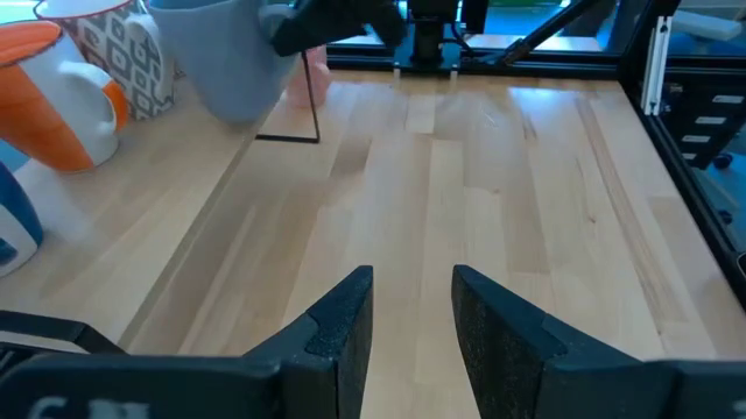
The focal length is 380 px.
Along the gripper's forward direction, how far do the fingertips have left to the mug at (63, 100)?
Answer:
20.3 centimeters ahead.
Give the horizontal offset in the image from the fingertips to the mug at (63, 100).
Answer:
Should be 25.3 centimeters left.
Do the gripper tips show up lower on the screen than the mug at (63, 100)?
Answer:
Yes.
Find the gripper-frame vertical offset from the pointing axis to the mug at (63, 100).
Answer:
3.9 centimeters up in the tool frame.
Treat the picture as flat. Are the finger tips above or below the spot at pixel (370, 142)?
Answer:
The finger tips appear below the spot at pixel (370, 142) in the picture.
